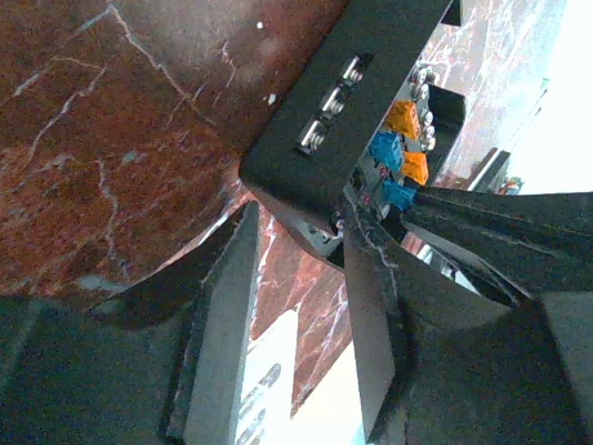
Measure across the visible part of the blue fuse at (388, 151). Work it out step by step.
Physical size ≈ 1.0 cm
Edge pixels: (382, 163), (397, 134)
Size in the image = √((397 − 382)² + (163 − 134)²) = 33 px
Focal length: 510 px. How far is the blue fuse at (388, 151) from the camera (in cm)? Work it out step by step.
Distance = focal length × physical size ÷ size in the image = 510 × 1.0 ÷ 33 = 15.5 cm
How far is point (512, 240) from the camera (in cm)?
15.3
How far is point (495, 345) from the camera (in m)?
0.044
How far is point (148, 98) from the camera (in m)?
0.111
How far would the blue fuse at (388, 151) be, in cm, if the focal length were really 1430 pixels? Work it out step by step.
Distance = focal length × physical size ÷ size in the image = 1430 × 1.0 ÷ 33 = 43.3 cm
